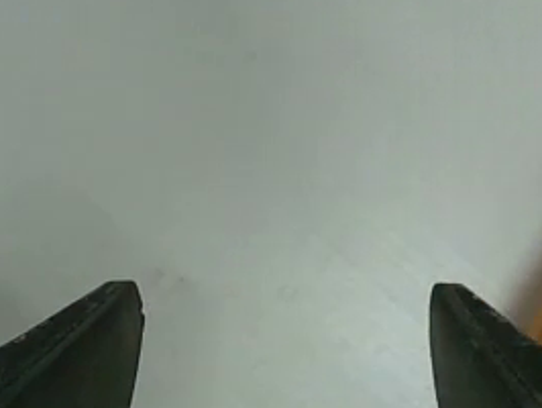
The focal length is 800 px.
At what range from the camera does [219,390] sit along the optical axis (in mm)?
234

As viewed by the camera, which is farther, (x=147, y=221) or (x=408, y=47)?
(x=408, y=47)

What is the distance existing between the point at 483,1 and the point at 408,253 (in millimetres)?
89

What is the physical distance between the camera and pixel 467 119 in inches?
10.13

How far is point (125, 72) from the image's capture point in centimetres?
24.0

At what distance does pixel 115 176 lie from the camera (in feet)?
0.773

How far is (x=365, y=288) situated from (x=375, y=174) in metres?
0.036

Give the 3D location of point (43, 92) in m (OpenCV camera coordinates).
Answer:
(-0.065, -0.032, 0.235)

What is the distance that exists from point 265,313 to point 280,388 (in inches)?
0.89

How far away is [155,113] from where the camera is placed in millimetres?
240

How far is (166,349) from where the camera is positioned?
0.763 feet

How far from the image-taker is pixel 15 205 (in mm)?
230

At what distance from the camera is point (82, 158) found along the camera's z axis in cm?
23.5

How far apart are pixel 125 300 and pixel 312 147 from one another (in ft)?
0.392

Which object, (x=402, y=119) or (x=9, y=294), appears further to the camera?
(x=402, y=119)

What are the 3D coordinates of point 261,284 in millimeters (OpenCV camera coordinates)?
(-2, 24, 240)

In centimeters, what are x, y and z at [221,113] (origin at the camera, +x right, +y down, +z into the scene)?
(-1.5, -2.7, 24.3)

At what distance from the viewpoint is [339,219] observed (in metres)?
0.246

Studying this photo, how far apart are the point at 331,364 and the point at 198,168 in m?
0.071
